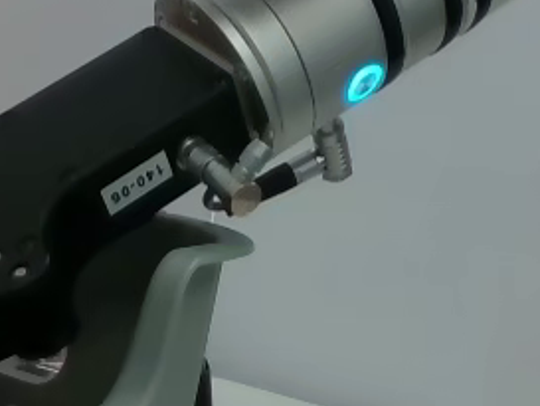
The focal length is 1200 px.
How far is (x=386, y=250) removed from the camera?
0.919 metres

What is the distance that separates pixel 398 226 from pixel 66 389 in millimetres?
562

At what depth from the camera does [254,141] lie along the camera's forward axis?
1.117 ft

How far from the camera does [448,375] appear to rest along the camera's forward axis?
2.963 feet

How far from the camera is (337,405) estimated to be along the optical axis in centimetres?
93.7

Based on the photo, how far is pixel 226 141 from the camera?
336mm

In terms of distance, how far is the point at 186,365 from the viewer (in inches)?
12.36

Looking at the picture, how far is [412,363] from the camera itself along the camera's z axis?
2.996ft

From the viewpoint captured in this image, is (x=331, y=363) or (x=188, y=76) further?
(x=331, y=363)

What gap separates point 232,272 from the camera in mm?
970

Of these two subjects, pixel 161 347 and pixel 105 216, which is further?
pixel 105 216

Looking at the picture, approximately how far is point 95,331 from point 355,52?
0.118m

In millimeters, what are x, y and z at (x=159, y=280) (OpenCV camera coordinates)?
(-26, 18, 283)

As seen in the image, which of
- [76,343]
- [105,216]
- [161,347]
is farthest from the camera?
[76,343]

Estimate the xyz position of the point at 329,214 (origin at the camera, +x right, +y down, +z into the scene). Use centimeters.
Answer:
(4.6, 0.9, 93.7)

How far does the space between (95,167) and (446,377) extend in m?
0.631

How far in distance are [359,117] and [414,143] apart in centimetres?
4.8

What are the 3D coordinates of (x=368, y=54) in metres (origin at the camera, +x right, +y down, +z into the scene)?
(0.028, -0.042, 0.347)

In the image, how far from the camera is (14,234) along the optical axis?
0.306m

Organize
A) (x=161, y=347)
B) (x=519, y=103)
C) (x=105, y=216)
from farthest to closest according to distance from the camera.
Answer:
(x=519, y=103)
(x=105, y=216)
(x=161, y=347)

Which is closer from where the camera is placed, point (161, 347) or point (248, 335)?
point (161, 347)

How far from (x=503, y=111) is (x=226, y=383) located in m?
0.296

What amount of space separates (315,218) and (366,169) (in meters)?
0.057
